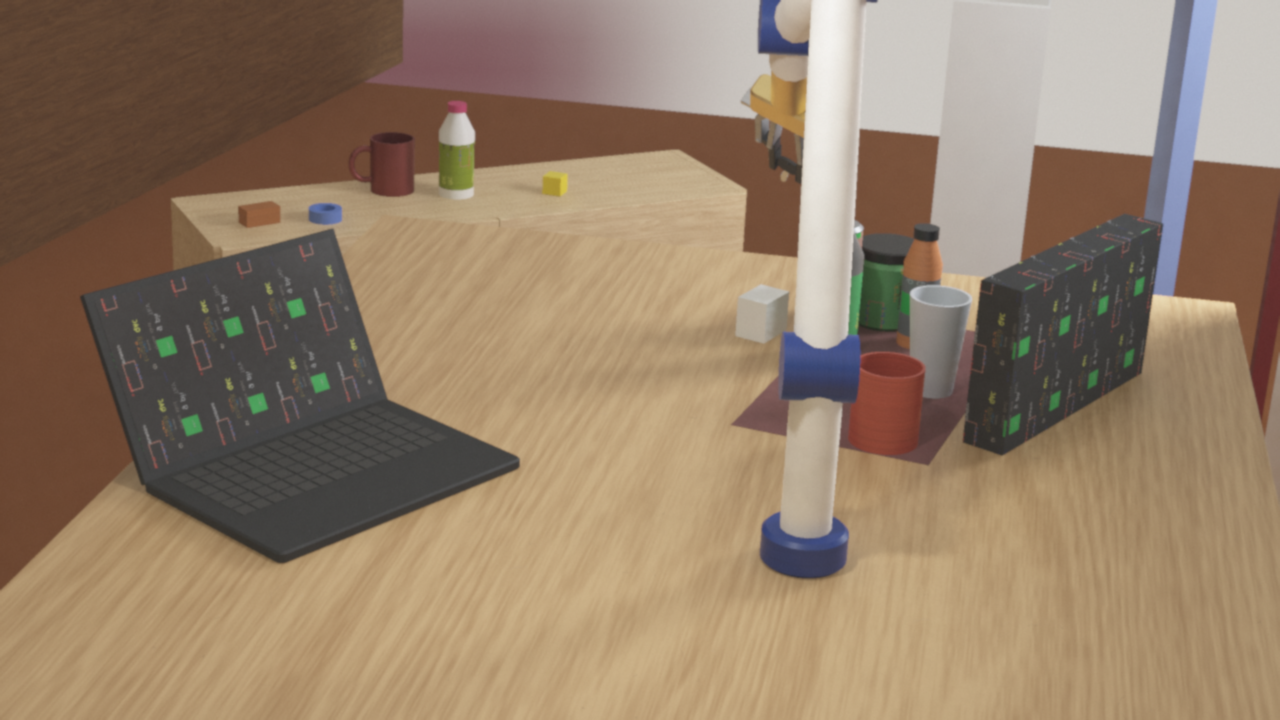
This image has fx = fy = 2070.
A straight line from point (777, 0) to the mug near (887, 404) would be 0.4 meters long.
The distance from the cup near (938, 334) to the laptop near (271, 401) is 0.7 meters.
The z-distance from the camera to point (1159, 344) is 2.5 meters.
The distance from the camera to the cup near (938, 334) is 2.3 meters.
From the look of it, the mug near (887, 404) is 2.1 meters from the camera.
The segment joining the box near (1060, 331) and point (1159, 344) has a length of 0.4 meters.
The distance between the lens and point (91, 172) is 5.6 meters.
The depth at point (728, 287) is 2.6 meters.
